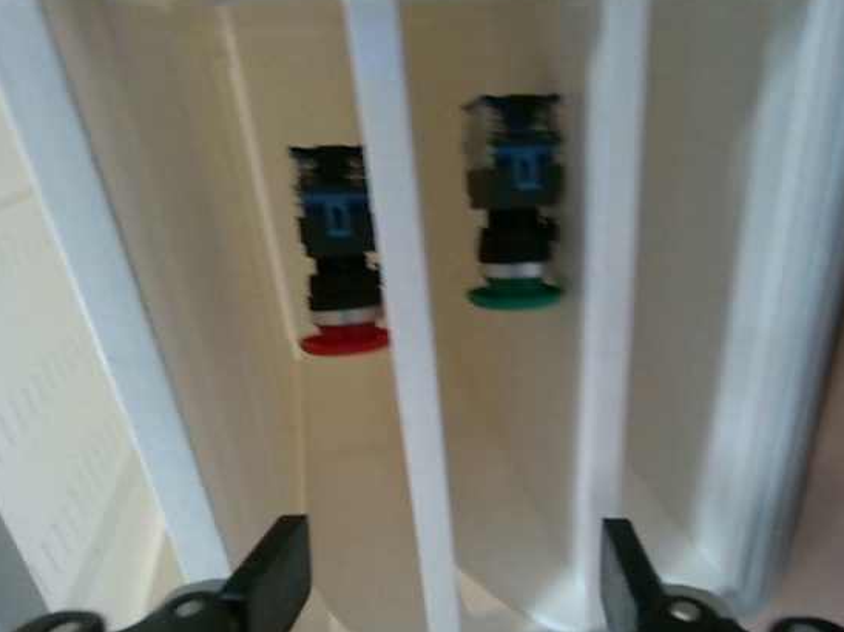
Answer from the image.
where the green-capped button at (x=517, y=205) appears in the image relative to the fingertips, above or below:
above
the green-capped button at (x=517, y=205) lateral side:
right
